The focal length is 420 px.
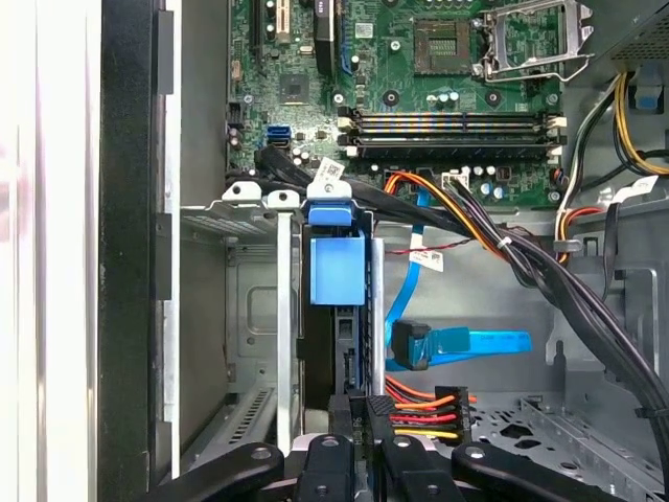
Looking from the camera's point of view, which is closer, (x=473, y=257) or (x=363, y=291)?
(x=363, y=291)

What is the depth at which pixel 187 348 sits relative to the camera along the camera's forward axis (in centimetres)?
22.3

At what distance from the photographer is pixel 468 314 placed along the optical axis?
31.7cm

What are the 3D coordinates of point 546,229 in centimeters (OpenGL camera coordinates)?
(15.8, 1.9, -30.4)

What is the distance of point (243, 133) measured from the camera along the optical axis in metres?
0.30

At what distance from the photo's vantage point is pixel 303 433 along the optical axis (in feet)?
0.54

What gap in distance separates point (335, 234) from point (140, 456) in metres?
0.11

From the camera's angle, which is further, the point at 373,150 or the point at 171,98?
the point at 373,150

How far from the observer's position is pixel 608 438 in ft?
0.83

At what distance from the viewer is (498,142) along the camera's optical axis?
0.914 feet

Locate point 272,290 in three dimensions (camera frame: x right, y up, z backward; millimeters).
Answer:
(-45, -26, -315)

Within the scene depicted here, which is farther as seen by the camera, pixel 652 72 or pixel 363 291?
pixel 652 72

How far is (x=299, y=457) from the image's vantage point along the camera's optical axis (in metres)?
0.11

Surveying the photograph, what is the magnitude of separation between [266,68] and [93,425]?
0.30 m

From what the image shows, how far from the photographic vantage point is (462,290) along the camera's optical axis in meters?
0.32

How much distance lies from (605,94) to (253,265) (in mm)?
284

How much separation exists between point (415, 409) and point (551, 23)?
299 millimetres

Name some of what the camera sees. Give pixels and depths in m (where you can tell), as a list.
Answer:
- flat blue cable (469,344)
- disk (338,267): 0.162 m
- bumpy green board (419,85): 0.304 m
